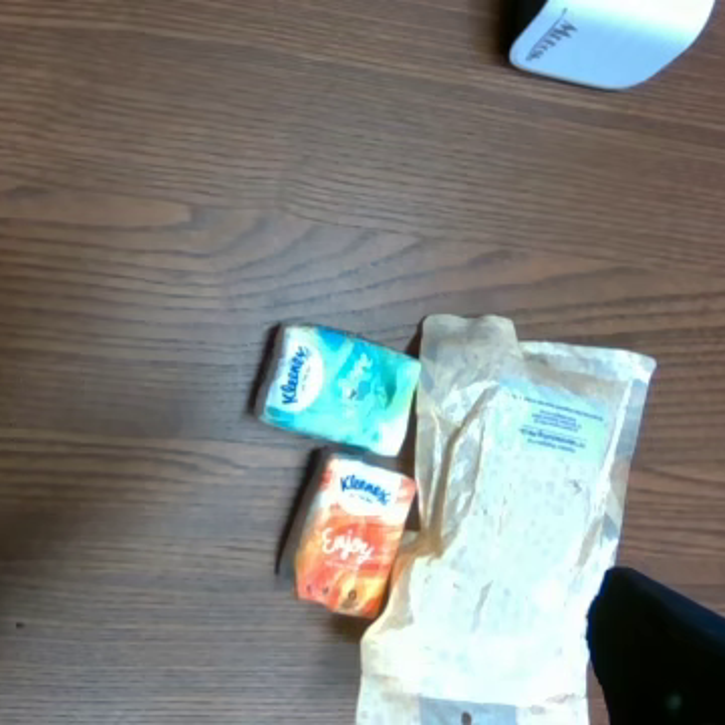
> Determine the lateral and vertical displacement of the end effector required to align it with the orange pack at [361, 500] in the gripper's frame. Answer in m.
right by 0.043 m, down by 0.137 m
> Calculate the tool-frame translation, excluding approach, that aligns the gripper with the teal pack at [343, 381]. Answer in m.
right by 0.033 m, down by 0.080 m
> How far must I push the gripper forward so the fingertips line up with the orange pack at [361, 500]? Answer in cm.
19.8 cm
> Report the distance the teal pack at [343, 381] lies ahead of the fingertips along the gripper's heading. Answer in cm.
22.0 cm
